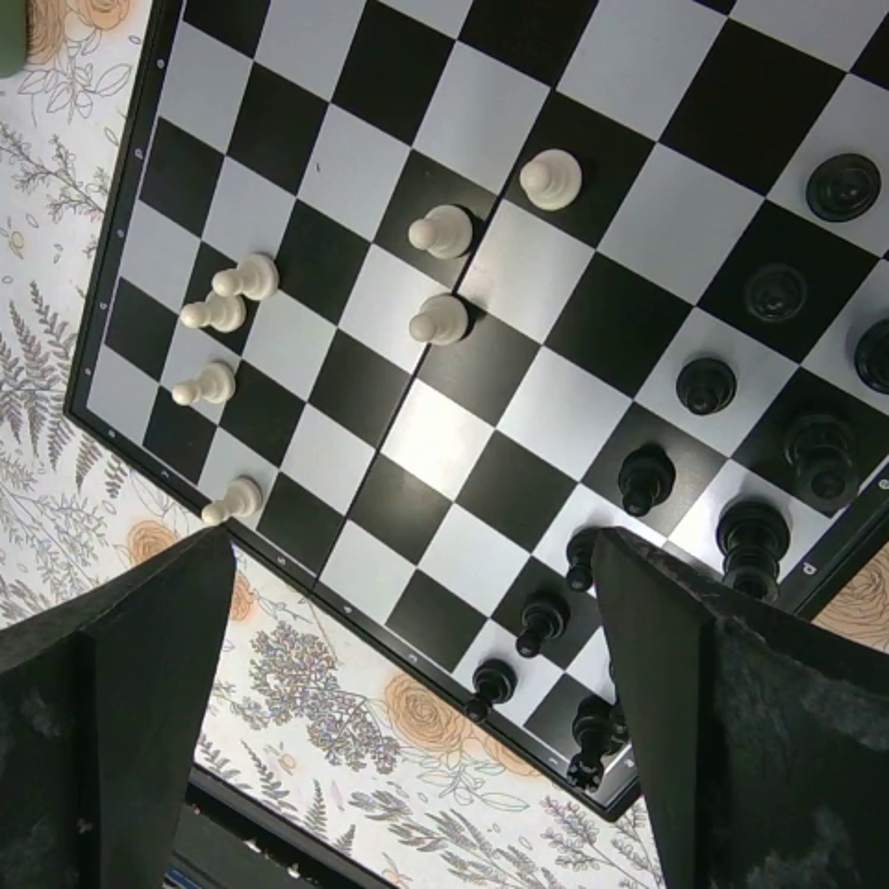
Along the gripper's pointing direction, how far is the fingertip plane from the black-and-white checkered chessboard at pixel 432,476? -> Roughly 2.9 in ahead of the tips.
